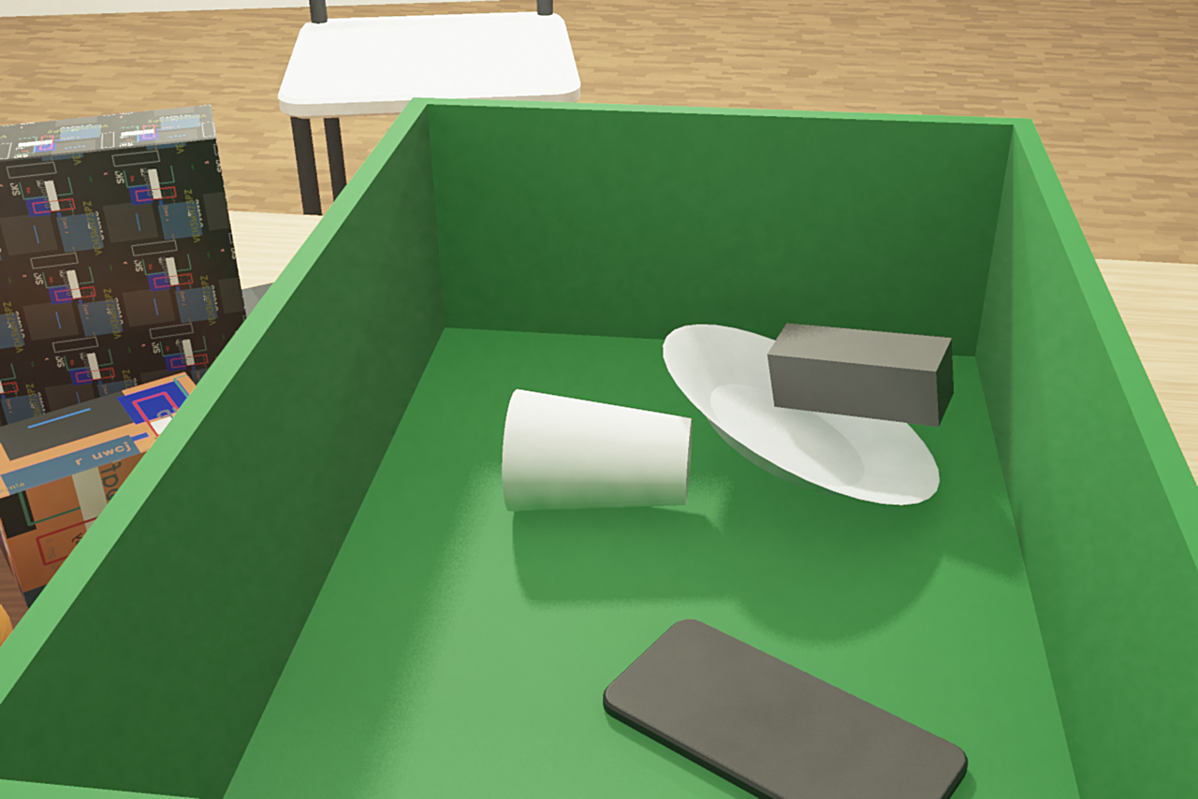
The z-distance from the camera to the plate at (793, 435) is seven hundred seventy-five millimetres.
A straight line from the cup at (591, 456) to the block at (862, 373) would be one hundred sixty-nine millimetres long.
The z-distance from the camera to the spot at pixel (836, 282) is eight hundred eighty-five millimetres.
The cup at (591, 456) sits seven hundred eleven millimetres from the camera.
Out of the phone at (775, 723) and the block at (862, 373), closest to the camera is the phone.
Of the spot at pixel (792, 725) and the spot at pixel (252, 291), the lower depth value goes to the spot at pixel (792, 725).
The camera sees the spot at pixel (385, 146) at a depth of seven hundred ninety millimetres.
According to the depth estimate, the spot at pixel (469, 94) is one thousand eight hundred eighty millimetres from the camera.
